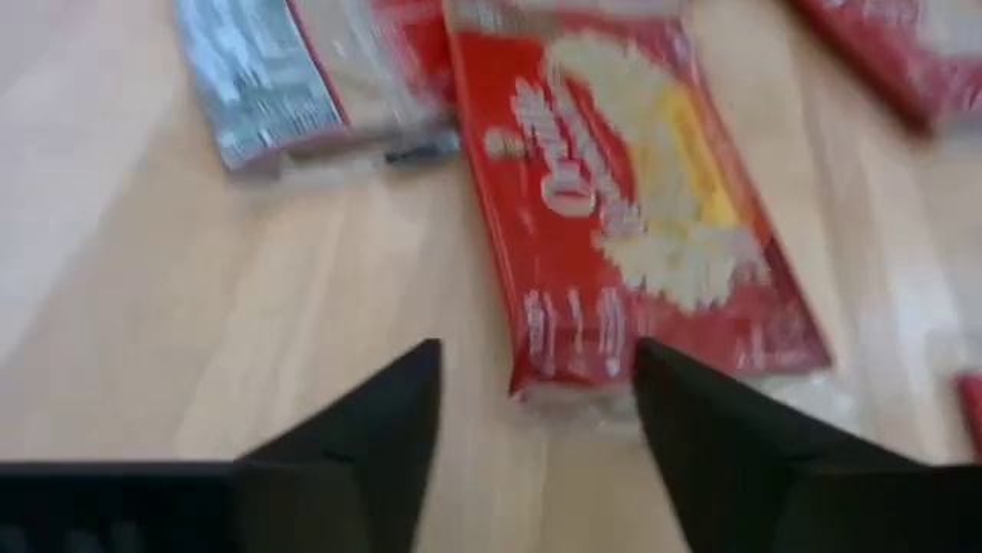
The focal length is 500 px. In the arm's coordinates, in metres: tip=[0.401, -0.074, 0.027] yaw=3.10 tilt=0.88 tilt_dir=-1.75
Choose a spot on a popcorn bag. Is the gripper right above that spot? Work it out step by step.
Popcorn bag: pixel (909, 40)
Where the gripper would land: (511, 409)
Offset right in the image ~ 0.181 m
Offset up in the image ~ 0.169 m
Image right, in the arm's axes = (cos(yaw), sin(yaw)) = (cos(3.10), sin(3.10)) = (-0.999, 0.042)
Image up, in the arm's axes = (-sin(yaw), cos(yaw)) = (-0.042, -0.999)
Move = offset right * image right + offset up * image up = 0.181 * (-0.999, 0.042) + 0.169 * (-0.042, -0.999) = (-0.188, -0.161) m
New position = tip + move = (0.401, -0.074) + (-0.188, -0.161) = (0.213, -0.235) m
Distance to move = sqrt((-0.188)**2 + (-0.161)**2) = 0.248 m
Lined up (within 0.02 m)? 0.248 >= 0.02, so no
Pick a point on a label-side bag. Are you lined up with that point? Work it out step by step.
Label-side bag: pixel (635, 245)
Where the gripper would land: (511, 409)
Offset right in the image ~ 0.036 m
Offset up in the image ~ 0.049 m
Image right, in the arm's axes = (cos(yaw), sin(yaw)) = (cos(3.10), sin(3.10)) = (-0.999, 0.042)
Image up, in the arm's axes = (-sin(yaw), cos(yaw)) = (-0.042, -0.999)
Move = offset right * image right + offset up * image up = 0.036 * (-0.999, 0.042) + 0.049 * (-0.042, -0.999) = (-0.038, -0.047) m
New position = tip + move = (0.401, -0.074) + (-0.038, -0.047) = (0.363, -0.121) m
Distance to move = sqrt((-0.038)**2 + (-0.047)**2) = 0.060 m
Lined up (within 0.02 m)? 0.060 >= 0.02, so no
